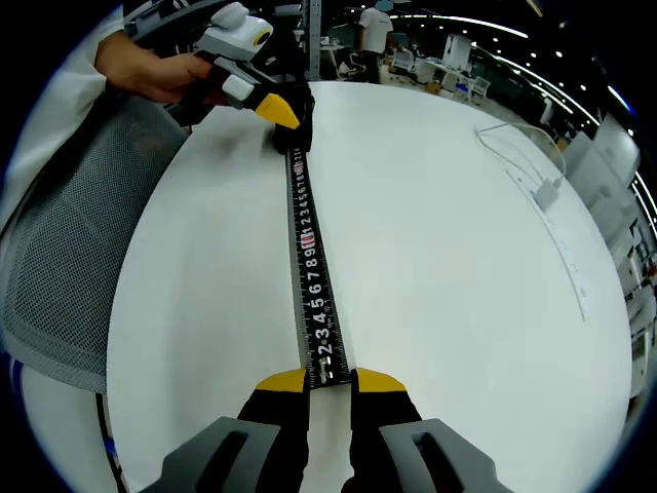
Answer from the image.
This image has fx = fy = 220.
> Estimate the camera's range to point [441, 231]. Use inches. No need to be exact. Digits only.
7
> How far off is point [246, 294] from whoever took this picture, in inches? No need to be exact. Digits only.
6
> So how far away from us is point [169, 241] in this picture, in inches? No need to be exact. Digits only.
6
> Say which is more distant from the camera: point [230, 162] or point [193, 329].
point [230, 162]
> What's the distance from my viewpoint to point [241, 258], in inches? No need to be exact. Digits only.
6
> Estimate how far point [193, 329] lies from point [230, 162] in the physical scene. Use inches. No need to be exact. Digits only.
7
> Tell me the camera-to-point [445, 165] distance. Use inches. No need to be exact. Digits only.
10
